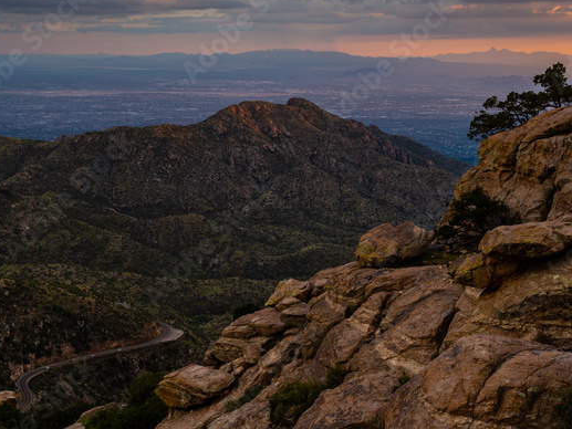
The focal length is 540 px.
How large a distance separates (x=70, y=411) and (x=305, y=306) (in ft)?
102

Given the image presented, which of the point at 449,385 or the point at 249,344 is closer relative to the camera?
the point at 449,385

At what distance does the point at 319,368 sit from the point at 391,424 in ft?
31.7

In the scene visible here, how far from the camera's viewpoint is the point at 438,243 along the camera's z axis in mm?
36172

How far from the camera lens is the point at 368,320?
2675 cm

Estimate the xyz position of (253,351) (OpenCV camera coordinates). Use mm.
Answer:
(-2052, 9119, 35201)

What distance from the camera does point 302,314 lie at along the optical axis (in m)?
35.3

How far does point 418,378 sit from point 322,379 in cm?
843

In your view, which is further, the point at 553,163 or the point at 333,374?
the point at 553,163

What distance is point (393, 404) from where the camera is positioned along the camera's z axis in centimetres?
1874

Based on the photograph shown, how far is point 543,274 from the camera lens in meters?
19.0

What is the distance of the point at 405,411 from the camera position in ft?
55.3

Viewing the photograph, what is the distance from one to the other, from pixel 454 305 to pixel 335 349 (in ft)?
22.4

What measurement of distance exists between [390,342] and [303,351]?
8.31m

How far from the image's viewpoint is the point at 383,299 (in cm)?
2757

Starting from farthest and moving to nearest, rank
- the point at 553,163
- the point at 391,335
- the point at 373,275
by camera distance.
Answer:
the point at 553,163
the point at 373,275
the point at 391,335

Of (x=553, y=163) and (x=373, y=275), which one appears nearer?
(x=373, y=275)

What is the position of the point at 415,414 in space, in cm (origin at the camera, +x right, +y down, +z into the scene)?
(394, 606, 1572)

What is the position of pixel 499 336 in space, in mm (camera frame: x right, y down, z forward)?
(6770, 3887, 16424)

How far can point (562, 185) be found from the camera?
110 ft

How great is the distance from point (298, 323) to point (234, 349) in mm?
4925

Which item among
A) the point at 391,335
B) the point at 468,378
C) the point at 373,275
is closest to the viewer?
the point at 468,378

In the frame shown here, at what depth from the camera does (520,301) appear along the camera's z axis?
1894cm
